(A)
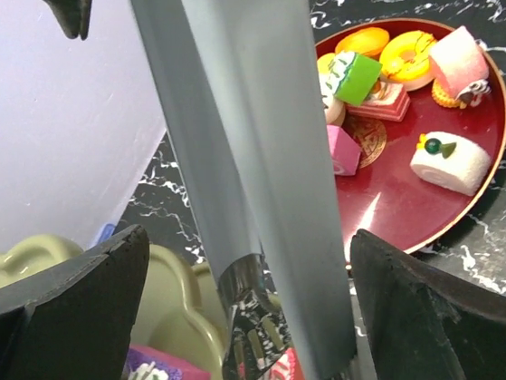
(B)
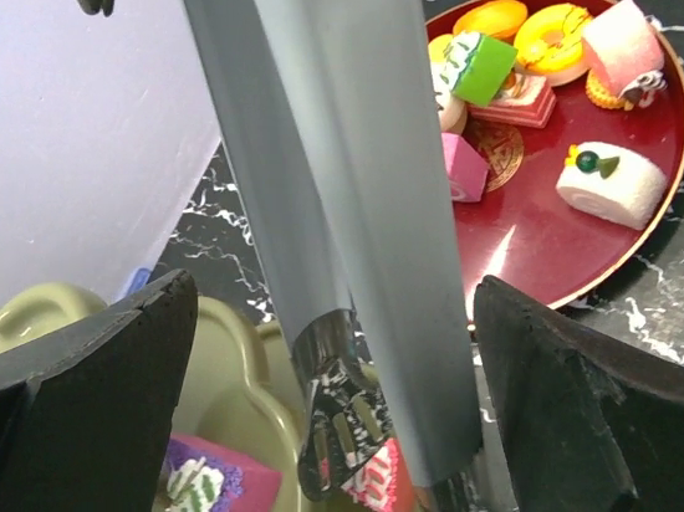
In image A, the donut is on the right.
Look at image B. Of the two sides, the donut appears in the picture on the right.
